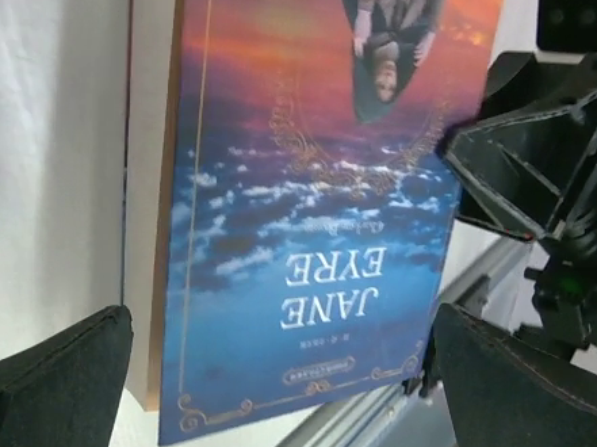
Query: What left-right shift would put the TCP in line with the book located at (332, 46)?
Result: 1.7 cm to the right
Query: how much further forward from the fingertips to the book
Result: 8.9 cm
